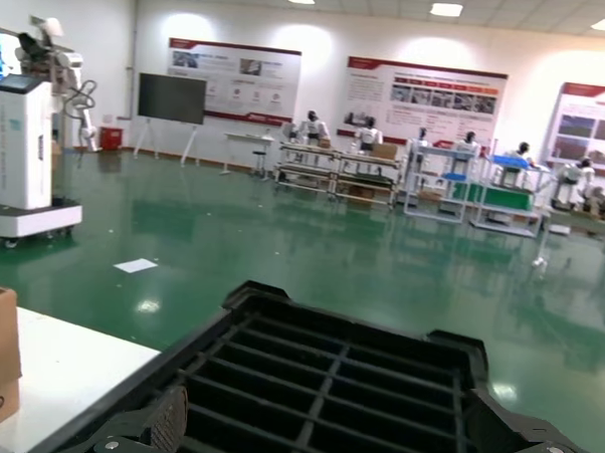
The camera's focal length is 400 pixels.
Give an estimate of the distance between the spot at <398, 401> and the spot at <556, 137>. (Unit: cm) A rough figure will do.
Roughly 665 centimetres.
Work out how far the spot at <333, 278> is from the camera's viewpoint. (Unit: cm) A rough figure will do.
Approximately 308 centimetres.
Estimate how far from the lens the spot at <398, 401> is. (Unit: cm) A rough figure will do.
Roughly 42 centimetres from the viewpoint.
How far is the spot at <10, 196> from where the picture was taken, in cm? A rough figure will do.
It's about 278 centimetres away.
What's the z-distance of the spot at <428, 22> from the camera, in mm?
6091 millimetres, roughly.
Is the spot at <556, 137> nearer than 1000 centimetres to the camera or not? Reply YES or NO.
YES
